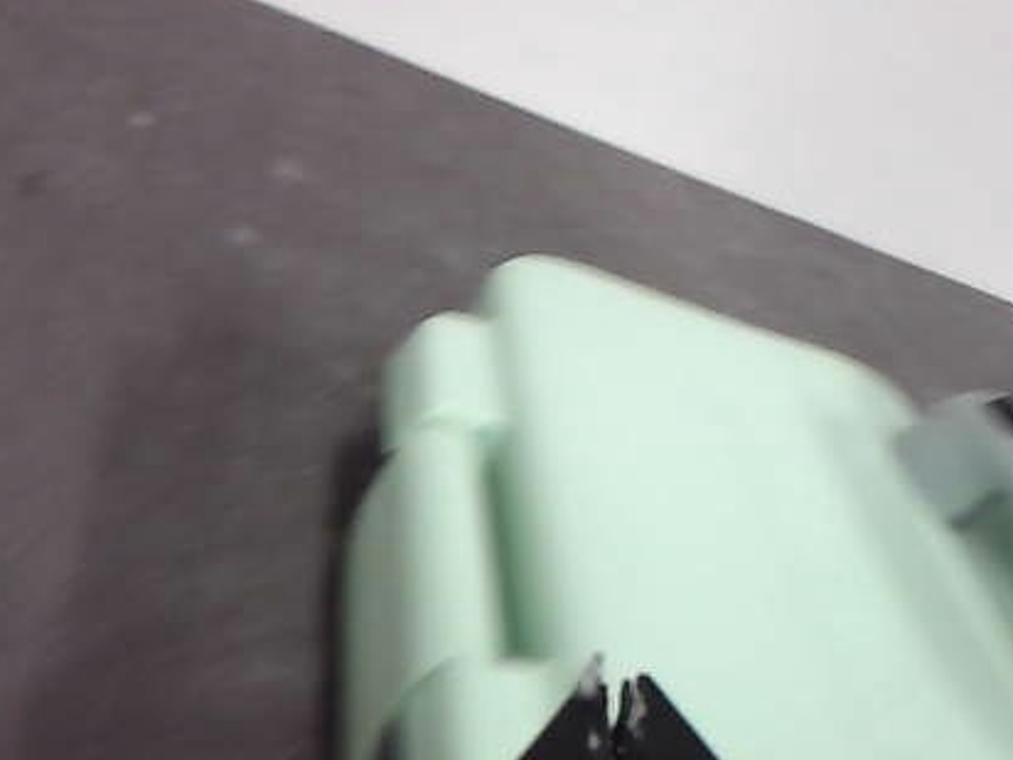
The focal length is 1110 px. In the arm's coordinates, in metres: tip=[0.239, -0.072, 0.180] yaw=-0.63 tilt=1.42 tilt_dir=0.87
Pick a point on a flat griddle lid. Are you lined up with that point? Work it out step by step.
Flat griddle lid: at (795, 670)
Going straight down, the gripper lands: below the image
Offset right in the image ≈ 0.071 m
Offset up in the image ≈ 0.101 m
Image right, in the arm's axes = (cos(yaw), sin(yaw)) = (cos(-0.63), sin(-0.63)) = (0.808, -0.589)
Image up, in the arm's axes = (-sin(yaw), cos(yaw)) = (0.589, 0.808)
Move = offset right × image right + offset up × image up = 0.071 × (0.808, -0.589) + 0.101 × (0.589, 0.808) = (0.117, 0.040) m
Target = tip + move = (0.239, -0.072) + (0.117, 0.040) = (0.356, -0.032) m
Distance to move = √(0.117² + 0.040²) = 0.124 m
Lined up (within 0.02 m)? 0.124 ≥ 0.02, so no
